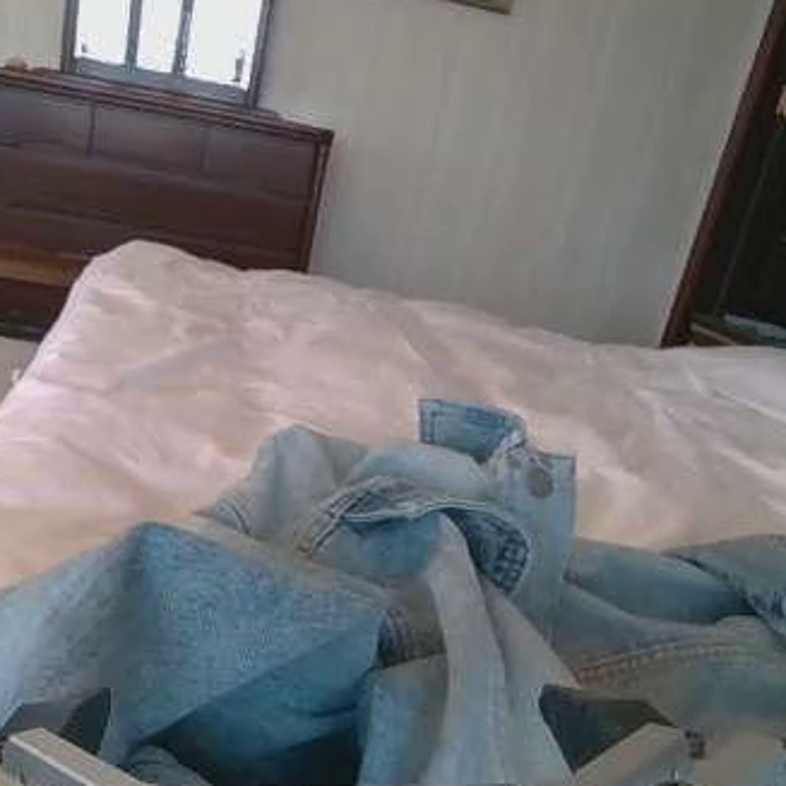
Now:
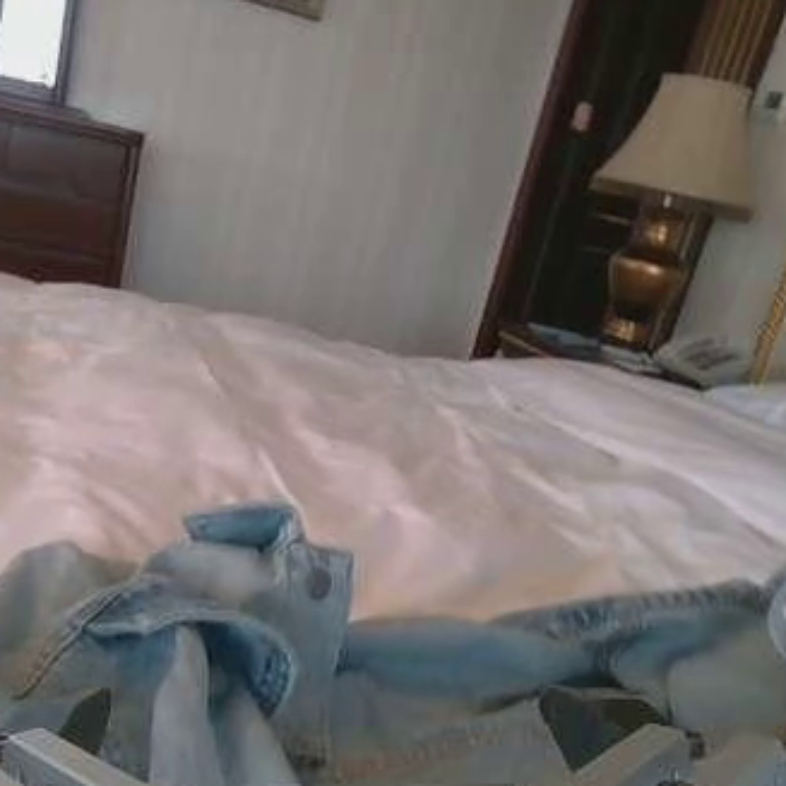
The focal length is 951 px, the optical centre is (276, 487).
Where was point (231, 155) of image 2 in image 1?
[416, 151]
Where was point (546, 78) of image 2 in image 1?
[749, 61]
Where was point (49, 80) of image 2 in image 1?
[242, 83]
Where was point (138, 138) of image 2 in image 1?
[327, 136]
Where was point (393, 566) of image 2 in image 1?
[606, 517]
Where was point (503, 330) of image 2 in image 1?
[695, 322]
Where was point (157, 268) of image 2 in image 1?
[342, 261]
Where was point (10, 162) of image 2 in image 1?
[207, 162]
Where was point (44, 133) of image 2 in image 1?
[238, 133]
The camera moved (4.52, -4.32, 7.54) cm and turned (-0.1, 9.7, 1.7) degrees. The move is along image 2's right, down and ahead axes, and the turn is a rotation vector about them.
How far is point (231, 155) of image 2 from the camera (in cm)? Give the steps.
In image 1: (416, 151)
Lens distortion: small
Corrected for the turn = (416, 151) rotated by (0.1, -9.7, -1.7) degrees = (244, 151)
Shift in x = 244 − 231 = 13 px
Pixels from centre = 244 − 276 = -32 px
Depth = (focal length × move right − pixels from centre × move ahead) / shift = (951 × 4.52 − (-32) × 7.54) / 13 = (4298.52 − (-241.28)) / 13 = 4539.8 / 13 = 349.2 cm
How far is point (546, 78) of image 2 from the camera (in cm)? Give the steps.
In image 1: (749, 61)
Lens distortion: small
Corrected for the turn = (749, 61) rotated by (0.1, -9.7, -1.7) degrees = (551, 76)
Shift in x = 551 − 546 = 5 px, too small to triangulate
Depth by eye ≈ 367.3 cm
